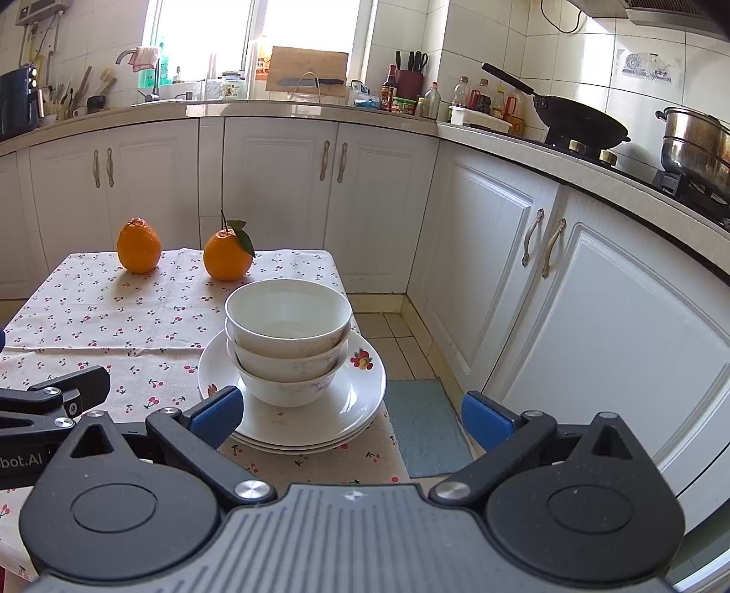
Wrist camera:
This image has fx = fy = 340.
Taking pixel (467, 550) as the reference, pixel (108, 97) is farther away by 101 cm.
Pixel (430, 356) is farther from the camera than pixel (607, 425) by 120 cm.
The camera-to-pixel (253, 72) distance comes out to 119 cm.
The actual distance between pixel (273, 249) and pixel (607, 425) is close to 126 cm.
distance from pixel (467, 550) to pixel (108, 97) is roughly 189 cm
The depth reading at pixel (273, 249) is 124 cm.
